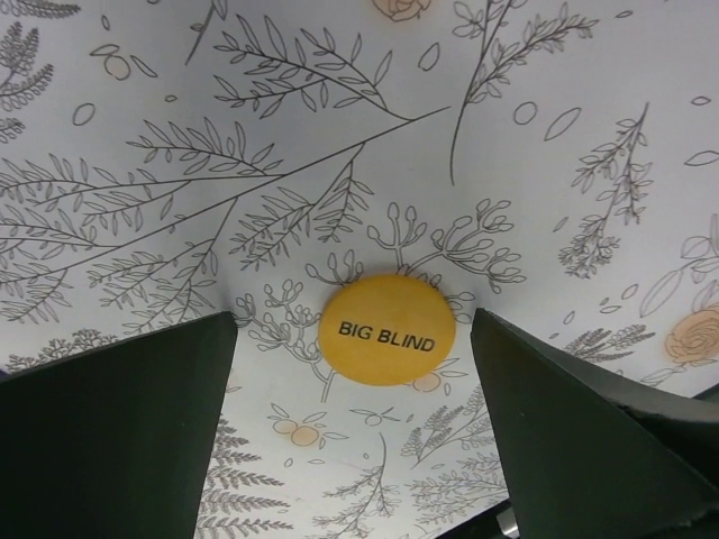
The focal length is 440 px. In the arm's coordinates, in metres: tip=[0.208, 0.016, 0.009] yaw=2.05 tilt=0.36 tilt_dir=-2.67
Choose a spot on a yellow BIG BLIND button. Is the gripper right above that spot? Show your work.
Yellow BIG BLIND button: pixel (387, 329)
Spot straight below the gripper: (351, 321)
Gap right in the picture ≈ 0.012 m
Gap up in the picture ≈ -0.004 m
Picture right, in the arm's axes = (cos(yaw), sin(yaw)) = (cos(2.05), sin(2.05)) = (-0.461, 0.887)
Picture up, in the arm's axes = (-sin(yaw), cos(yaw)) = (-0.887, -0.461)
Move = gap right × picture right + gap up × picture up = 0.012 × (-0.461, 0.887) + (-0.004) × (-0.887, -0.461) = (-0.002, 0.012) m
New position = tip + move = (0.208, 0.016) + (-0.002, 0.012) = (0.206, 0.028) m
Length of the move = √((-0.002)² + 0.012²) = 0.012 m
Lined up (within 0.02 m)? 0.012 < 0.02, so yes
